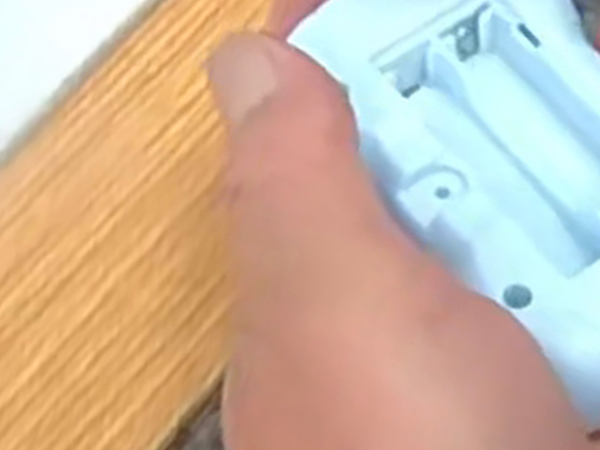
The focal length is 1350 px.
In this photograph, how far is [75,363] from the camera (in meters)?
0.260

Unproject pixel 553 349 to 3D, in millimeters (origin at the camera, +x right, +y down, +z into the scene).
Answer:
(37, 18, 191)

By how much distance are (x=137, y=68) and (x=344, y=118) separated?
0.270ft

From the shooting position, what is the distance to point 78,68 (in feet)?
0.912

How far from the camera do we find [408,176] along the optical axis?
0.703 ft

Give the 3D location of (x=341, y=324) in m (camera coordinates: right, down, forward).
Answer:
(0.005, 0.013, 0.179)

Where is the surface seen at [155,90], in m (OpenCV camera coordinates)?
(-0.029, -0.027, 0.279)

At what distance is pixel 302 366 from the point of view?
0.591 feet

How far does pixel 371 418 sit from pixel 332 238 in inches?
1.07

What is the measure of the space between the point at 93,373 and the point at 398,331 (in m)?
0.099

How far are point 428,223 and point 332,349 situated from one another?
4.0cm

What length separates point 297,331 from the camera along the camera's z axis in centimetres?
18.3

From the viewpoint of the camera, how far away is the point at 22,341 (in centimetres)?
26.2

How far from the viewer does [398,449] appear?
0.170 m

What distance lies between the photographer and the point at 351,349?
0.579ft

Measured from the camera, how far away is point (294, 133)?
0.202 m
